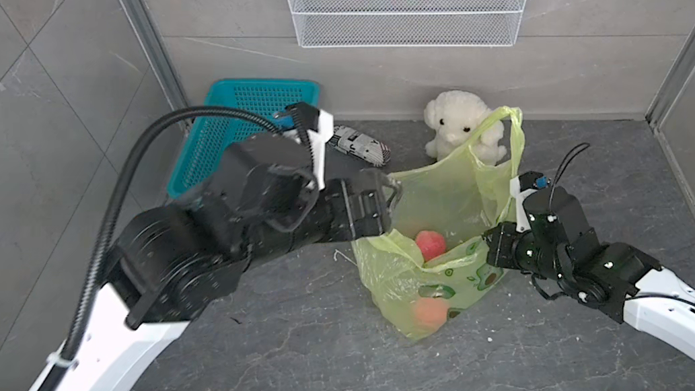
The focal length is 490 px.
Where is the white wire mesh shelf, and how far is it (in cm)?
(484, 7), 90.0 cm
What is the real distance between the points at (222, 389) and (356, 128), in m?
0.623
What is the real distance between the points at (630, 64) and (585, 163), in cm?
24.9
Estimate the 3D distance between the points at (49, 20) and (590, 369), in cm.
107.8
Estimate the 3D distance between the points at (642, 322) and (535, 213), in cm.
16.5
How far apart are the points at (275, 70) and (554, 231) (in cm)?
79.6
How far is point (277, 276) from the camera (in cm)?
96.5
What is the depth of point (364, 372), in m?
0.850
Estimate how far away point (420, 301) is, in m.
0.795
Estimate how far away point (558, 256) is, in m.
0.606
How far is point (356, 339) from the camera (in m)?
0.889
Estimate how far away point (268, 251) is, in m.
0.429
